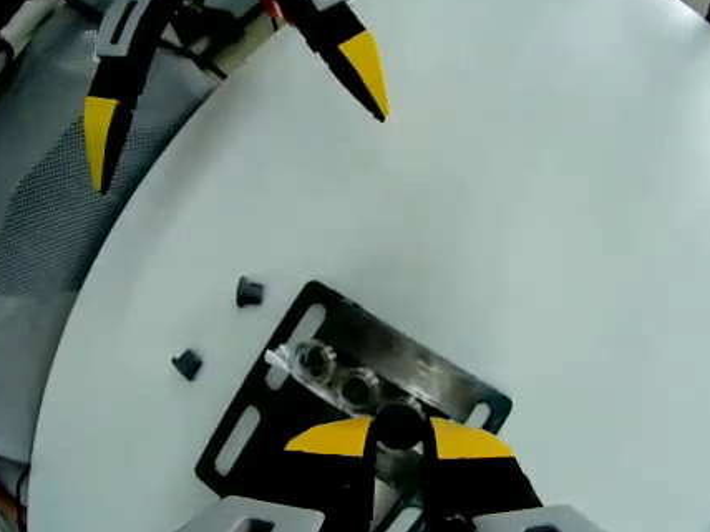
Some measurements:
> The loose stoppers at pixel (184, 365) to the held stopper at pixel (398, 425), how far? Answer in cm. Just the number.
14.5
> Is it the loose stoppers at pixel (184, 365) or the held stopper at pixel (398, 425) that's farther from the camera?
loose stoppers
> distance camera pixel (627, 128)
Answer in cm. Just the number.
21.4
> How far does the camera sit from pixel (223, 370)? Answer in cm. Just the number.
20.7
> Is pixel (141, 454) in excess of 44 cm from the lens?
No
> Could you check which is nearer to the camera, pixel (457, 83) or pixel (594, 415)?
pixel (594, 415)
